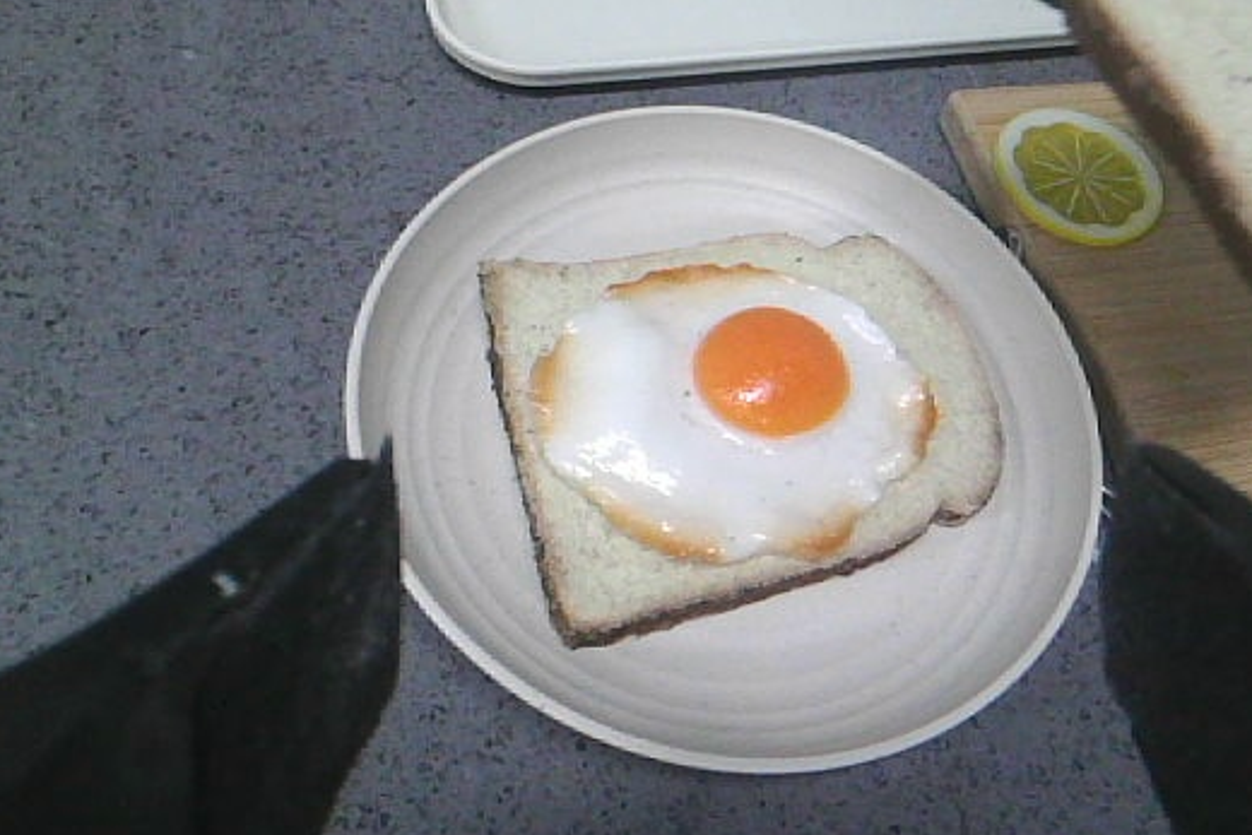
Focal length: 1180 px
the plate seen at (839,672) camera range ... 29 centimeters
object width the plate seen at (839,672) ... 19 centimeters
